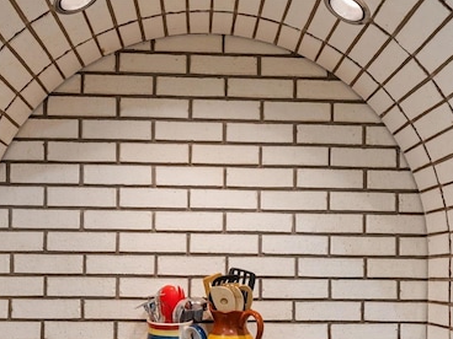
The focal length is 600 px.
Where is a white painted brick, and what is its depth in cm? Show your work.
Location: (43, 173)
Edge pixels: (9, 173), (79, 173)
Span in the image = 79 - 9 = 70 px
Real span ≈ 20.4 cm
Distance = focal length * real span / span in the image = 600 * 20.4 / 70 = 174.9 cm
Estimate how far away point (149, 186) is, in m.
1.750
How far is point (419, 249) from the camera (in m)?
1.795
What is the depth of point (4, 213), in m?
1.738
